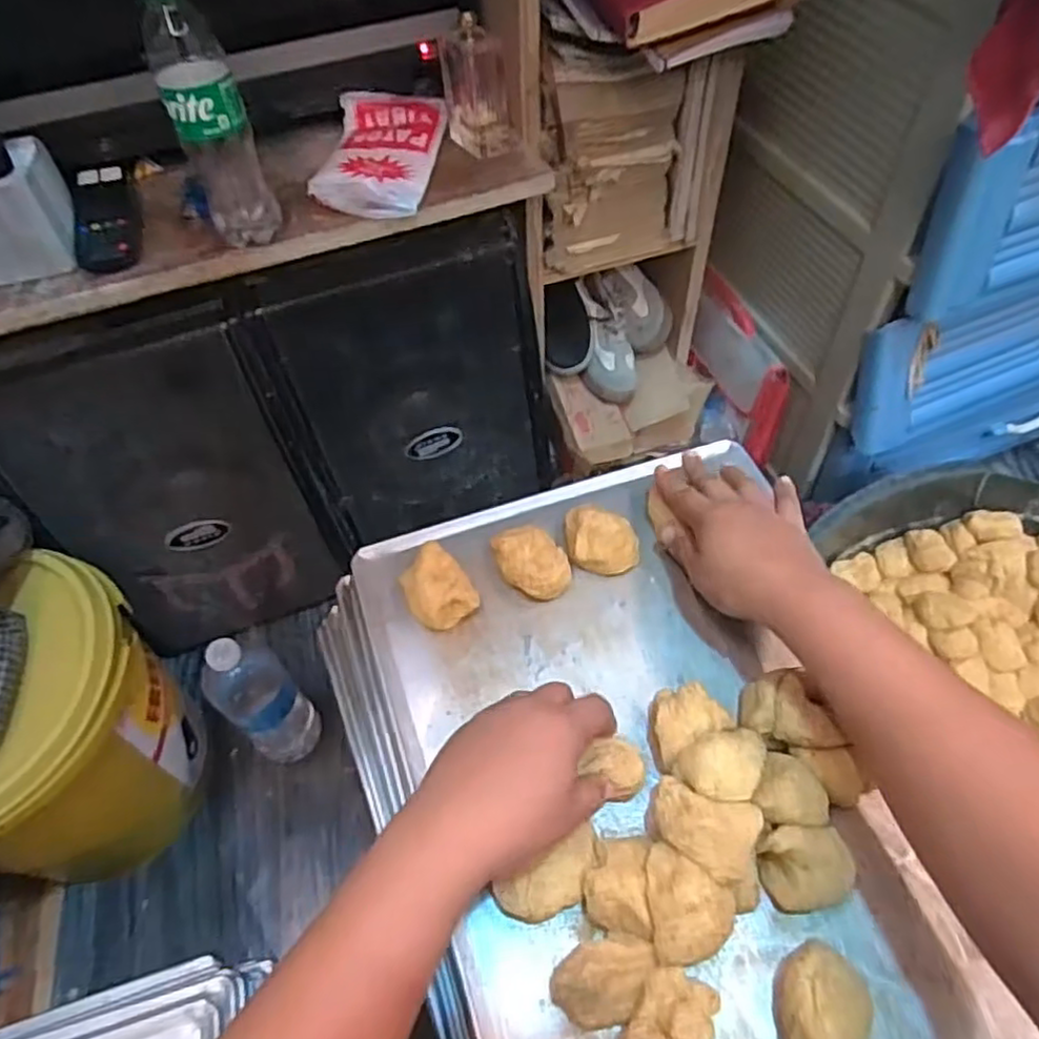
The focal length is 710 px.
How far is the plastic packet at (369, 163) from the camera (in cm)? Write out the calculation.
Opposite edges: (399, 95), (358, 217)
Physical size ≈ 11.9 cm
Size in pixels = sqrt((399 - 358)^2 + (217 - 95)^2) = 129 px
Distance from the camera = focal length * physical size / size in pixels = 710 * 11.9 / 129 = 65.5 cm
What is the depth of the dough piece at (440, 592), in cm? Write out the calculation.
Opposite edges: (417, 550), (466, 619)
Physical size ≈ 6.0 cm
Size in pixels = sqrt((466 - 417)^2 + (619 - 550)^2) = 85 px
Distance from the camera = focal length * physical size / size in pixels = 710 * 6.0 / 85 = 50.1 cm
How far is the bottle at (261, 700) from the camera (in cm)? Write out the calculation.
Opposite edges: (208, 644), (313, 750)
Physical size ≈ 16.7 cm
Size in pixels = sqrt((313 - 208)^2 + (750 - 644)^2) = 149 px
Distance from the camera = focal length * physical size / size in pixels = 710 * 16.7 / 149 = 79.6 cm
